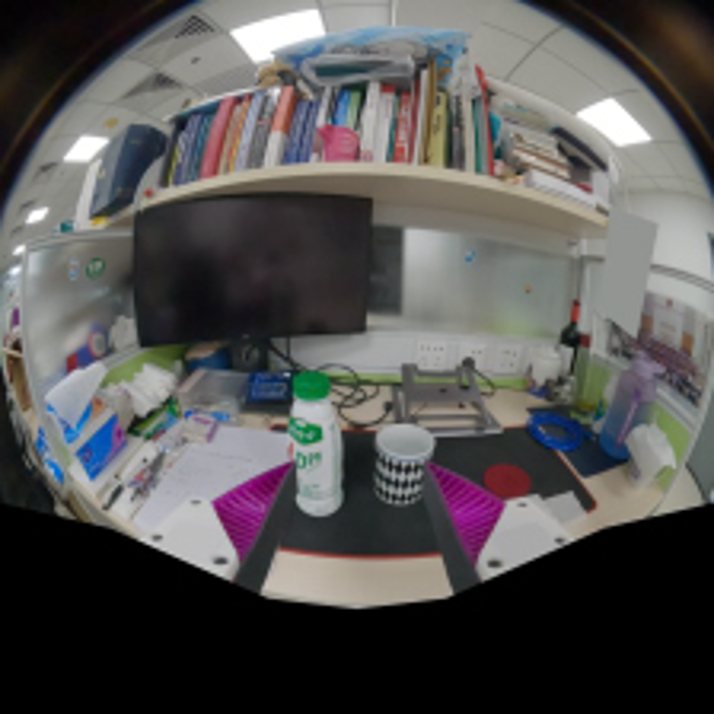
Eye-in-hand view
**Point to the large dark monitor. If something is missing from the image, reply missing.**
253,272

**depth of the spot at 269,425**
54.0 cm

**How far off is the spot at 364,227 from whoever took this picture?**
57.5 cm

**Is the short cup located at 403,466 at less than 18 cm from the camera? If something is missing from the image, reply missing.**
No

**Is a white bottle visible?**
Yes

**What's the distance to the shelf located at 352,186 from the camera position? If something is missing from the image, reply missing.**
48.1 cm

